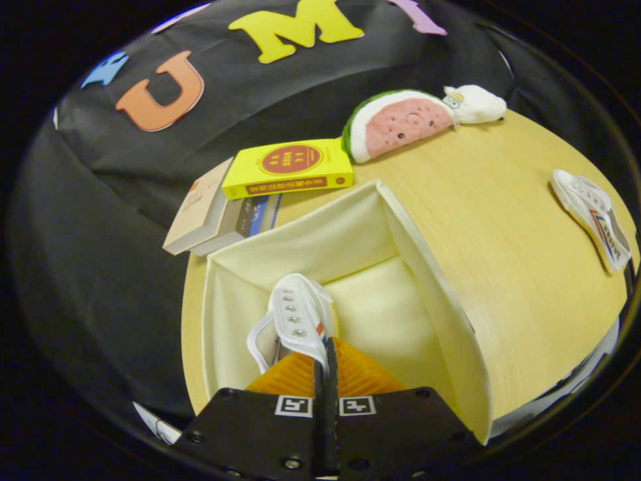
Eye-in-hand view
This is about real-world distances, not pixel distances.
Pixel [316, 241] and pixel [285, 367] sit about 12.8 centimetres from each other.
Comparing pixel [270, 266] and the watermelon-slice plush @ [398, 123], the more distant object is the watermelon-slice plush @ [398, 123].
The camera sees pixel [383, 172] at a depth of 41.8 centimetres.
Between pixel [187, 319] and pixel [316, 241], the object deeper in the scene is pixel [187, 319].
In the depth comparison of the yellow book @ [288, 168] and pixel [460, 268], the closer one is pixel [460, 268].
Measured from the camera, the farther of pixel [206, 220] and pixel [285, 367] is pixel [206, 220].
